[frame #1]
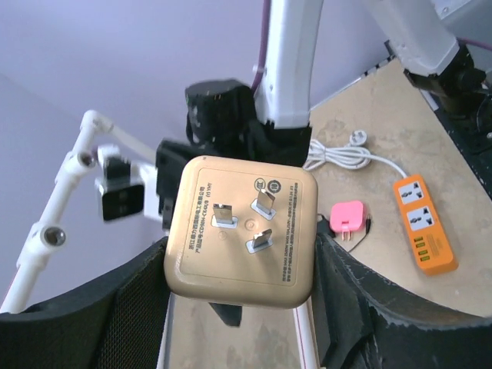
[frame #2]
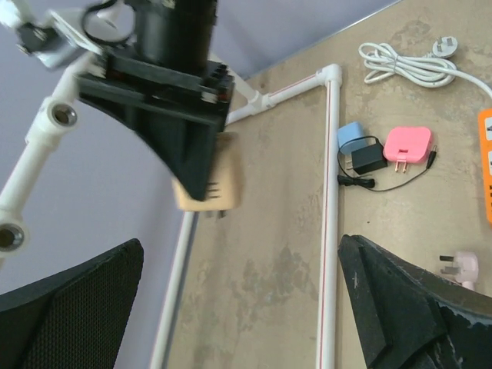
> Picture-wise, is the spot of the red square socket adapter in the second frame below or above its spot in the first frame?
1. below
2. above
2. above
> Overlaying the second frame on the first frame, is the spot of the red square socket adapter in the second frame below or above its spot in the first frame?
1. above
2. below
1. above
